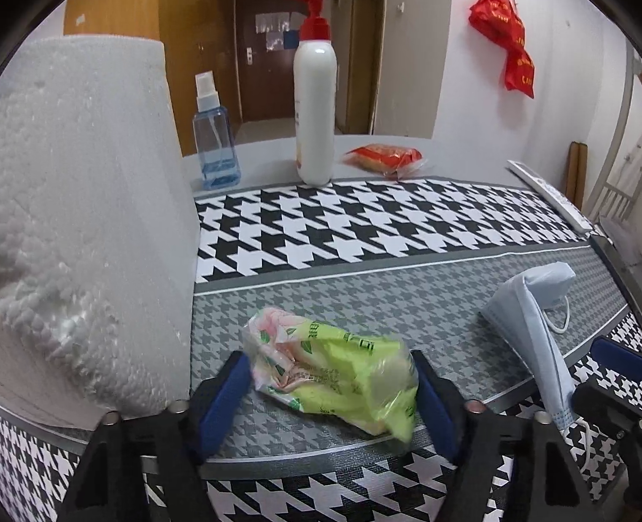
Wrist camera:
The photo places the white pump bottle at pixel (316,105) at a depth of 20 cm.
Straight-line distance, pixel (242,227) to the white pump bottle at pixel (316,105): 12 cm.
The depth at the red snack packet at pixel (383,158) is 27 cm.
